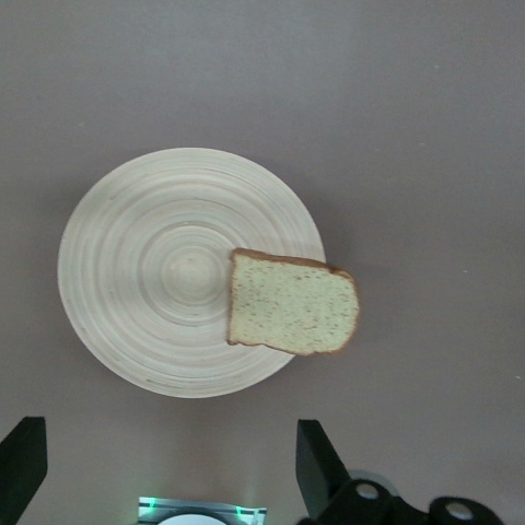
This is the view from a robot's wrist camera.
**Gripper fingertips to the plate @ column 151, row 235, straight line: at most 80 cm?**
yes

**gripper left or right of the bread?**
left

